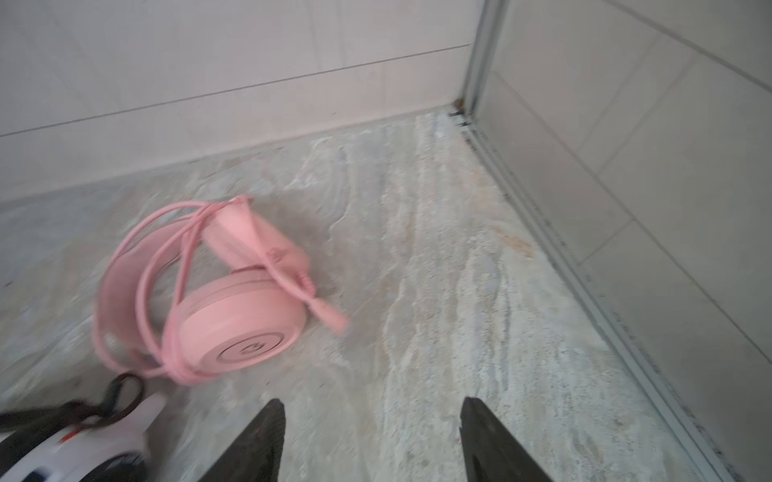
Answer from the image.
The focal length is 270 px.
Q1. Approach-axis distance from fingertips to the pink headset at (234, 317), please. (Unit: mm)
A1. roughly 99 mm

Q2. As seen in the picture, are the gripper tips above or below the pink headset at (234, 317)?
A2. below

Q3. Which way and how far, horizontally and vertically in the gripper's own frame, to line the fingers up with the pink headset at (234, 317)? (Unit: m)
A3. left by 0.098 m, then down by 0.038 m

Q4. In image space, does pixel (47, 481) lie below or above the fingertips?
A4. below

